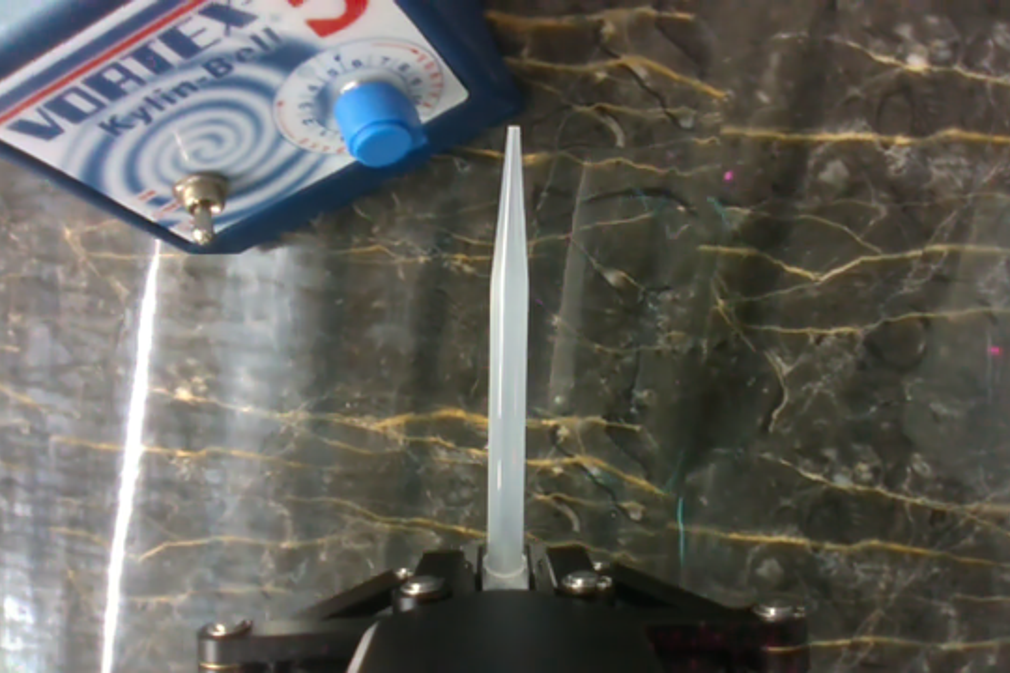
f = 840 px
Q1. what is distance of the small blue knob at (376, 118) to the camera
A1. Roughly 232 mm.

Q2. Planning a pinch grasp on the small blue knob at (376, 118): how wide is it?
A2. Roughly 22 mm.

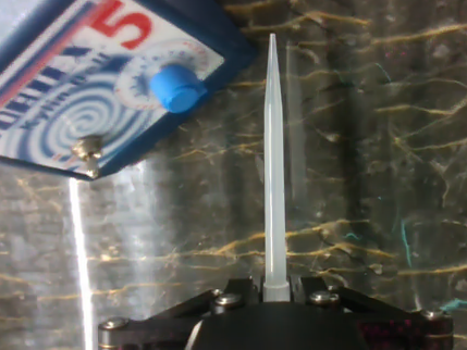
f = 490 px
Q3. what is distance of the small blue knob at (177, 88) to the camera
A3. Roughly 234 mm.

